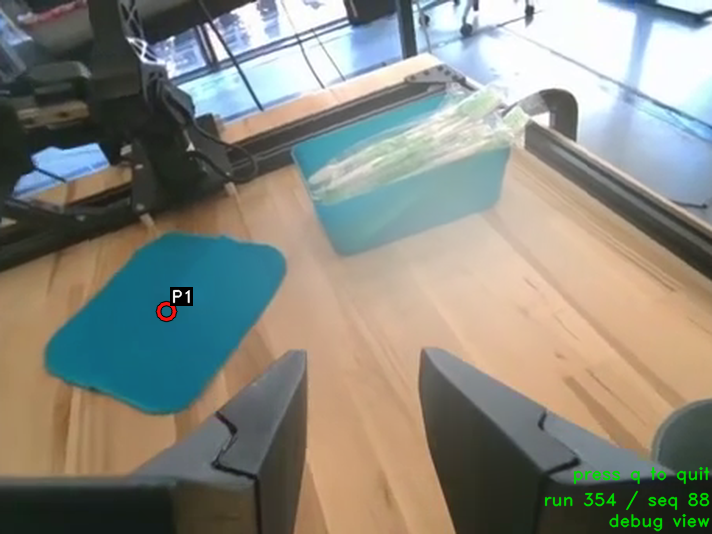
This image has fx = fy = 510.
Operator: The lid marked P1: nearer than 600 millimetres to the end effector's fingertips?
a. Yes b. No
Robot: a
